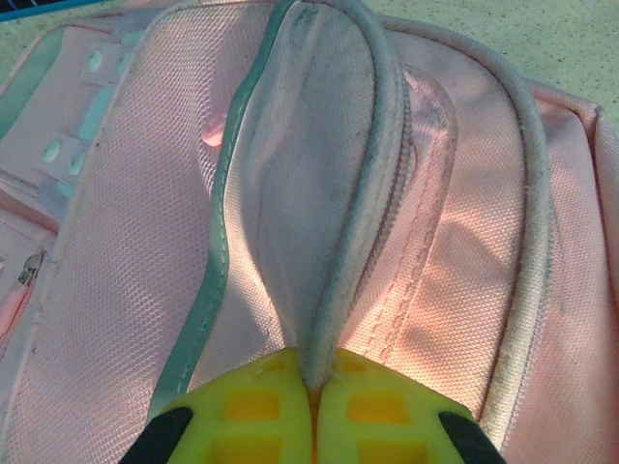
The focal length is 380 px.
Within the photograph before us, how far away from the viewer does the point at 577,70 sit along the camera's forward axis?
381 millimetres

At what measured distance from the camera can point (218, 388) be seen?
7.0 cm

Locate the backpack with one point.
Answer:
[116, 251]

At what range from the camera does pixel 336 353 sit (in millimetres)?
81

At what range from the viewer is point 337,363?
3.13 inches

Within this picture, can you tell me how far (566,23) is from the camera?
15.57 inches

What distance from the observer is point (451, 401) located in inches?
2.59

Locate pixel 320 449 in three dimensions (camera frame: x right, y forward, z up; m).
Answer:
(0.002, 0.054, -0.032)

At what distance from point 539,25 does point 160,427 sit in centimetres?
49.4

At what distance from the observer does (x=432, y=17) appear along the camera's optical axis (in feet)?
1.267

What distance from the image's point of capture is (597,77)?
380mm

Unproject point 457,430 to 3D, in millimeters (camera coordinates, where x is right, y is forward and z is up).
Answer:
(23, 57, -31)

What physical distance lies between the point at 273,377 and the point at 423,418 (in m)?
0.029

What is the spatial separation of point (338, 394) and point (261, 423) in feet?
0.050

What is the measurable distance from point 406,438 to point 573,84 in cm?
44.4

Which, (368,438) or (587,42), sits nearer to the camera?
(368,438)

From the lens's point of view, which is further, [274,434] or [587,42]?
[587,42]
